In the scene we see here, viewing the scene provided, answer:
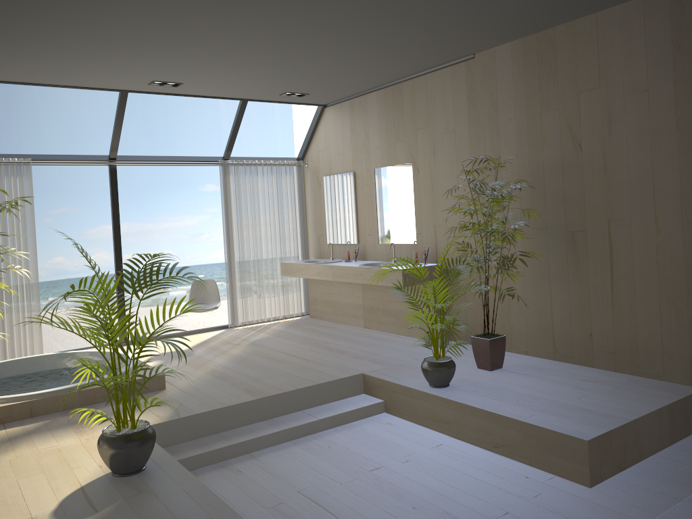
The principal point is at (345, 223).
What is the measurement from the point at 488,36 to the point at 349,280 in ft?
9.43

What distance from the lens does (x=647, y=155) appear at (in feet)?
14.1

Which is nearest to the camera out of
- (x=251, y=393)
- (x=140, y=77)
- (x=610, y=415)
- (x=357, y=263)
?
(x=610, y=415)

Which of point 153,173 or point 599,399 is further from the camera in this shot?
point 153,173

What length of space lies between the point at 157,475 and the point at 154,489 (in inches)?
6.8

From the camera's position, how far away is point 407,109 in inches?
251

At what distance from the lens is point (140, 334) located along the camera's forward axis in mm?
16726

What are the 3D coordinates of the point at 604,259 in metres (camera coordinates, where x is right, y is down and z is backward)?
(2.00, 0.28, -4.62)

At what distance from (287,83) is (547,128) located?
9.01 feet

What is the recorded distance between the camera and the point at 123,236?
1657 centimetres

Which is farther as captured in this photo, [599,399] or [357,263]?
[357,263]

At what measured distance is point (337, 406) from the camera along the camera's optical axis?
4687 millimetres

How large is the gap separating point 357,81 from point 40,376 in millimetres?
4228

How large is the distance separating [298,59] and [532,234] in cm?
259

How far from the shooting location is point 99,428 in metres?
3.96

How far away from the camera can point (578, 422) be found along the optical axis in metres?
3.57

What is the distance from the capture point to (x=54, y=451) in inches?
142

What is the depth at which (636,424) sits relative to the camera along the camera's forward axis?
358 centimetres

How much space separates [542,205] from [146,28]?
3429mm

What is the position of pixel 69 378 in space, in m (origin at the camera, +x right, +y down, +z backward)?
(-2.45, 1.37, -5.30)

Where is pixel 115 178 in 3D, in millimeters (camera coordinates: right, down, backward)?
(-2610, -507, -6766)

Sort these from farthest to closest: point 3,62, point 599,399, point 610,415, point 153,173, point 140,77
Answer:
point 153,173, point 140,77, point 3,62, point 599,399, point 610,415

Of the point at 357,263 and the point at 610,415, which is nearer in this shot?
the point at 610,415
